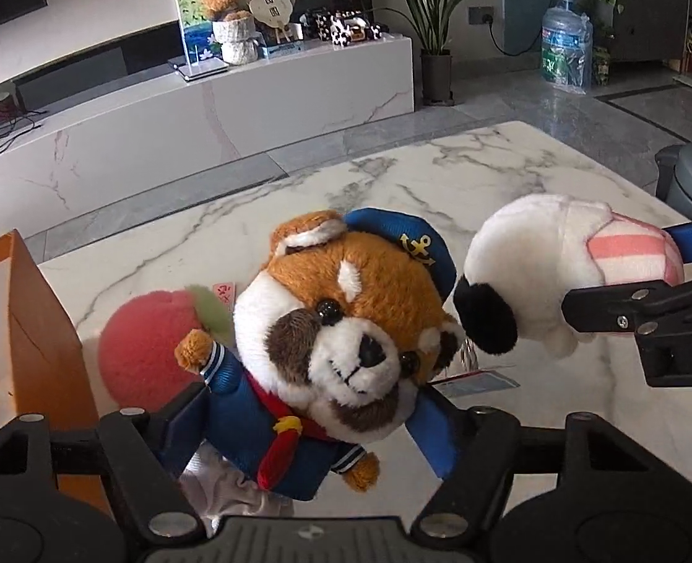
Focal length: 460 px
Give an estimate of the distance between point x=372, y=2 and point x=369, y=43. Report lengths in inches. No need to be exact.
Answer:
around 14 inches
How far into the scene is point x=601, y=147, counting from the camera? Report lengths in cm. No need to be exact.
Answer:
around 145 centimeters
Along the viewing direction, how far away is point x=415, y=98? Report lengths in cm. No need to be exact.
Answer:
around 177 centimeters
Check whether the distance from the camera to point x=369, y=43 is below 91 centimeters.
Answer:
no
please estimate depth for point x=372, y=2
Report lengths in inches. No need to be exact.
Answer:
around 64 inches
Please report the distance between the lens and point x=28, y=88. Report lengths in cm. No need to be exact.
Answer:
around 121 centimeters
